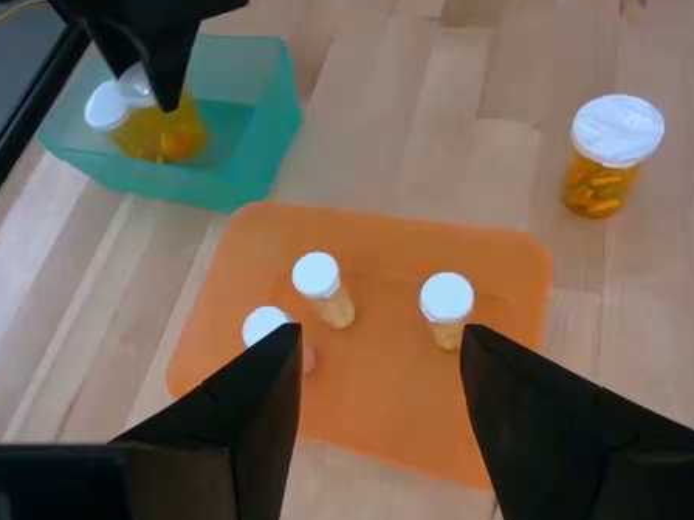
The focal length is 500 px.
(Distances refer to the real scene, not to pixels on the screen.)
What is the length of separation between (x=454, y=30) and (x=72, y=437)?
0.44 meters

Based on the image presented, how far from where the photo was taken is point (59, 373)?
1.200ft

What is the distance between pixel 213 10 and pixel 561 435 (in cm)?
27.3

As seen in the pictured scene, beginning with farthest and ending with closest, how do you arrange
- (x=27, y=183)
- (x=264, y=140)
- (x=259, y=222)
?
(x=27, y=183), (x=264, y=140), (x=259, y=222)

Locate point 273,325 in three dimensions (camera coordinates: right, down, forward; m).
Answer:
(-0.040, 0.036, 0.269)

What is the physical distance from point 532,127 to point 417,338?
0.602 feet

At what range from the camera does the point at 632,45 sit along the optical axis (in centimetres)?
39.3

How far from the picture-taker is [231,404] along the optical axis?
0.07 meters

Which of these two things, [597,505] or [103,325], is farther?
[103,325]

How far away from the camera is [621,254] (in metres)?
0.32

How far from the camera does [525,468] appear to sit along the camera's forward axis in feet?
0.26

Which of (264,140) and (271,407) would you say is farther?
(264,140)

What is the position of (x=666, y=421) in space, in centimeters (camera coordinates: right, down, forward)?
(4.2, 2.1, 6.7)

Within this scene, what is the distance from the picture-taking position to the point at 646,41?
15.41 inches

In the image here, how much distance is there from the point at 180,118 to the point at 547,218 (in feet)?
0.92

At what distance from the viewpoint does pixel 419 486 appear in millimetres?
280

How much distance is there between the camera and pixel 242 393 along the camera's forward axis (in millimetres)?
73

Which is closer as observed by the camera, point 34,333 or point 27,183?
point 34,333

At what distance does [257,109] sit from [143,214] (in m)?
0.15

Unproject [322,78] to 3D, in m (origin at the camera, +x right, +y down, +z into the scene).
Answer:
(-0.022, -0.163, 0.451)

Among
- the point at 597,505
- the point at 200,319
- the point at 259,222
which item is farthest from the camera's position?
the point at 259,222

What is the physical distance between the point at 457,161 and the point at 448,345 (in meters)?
0.15

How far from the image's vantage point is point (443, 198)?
364mm
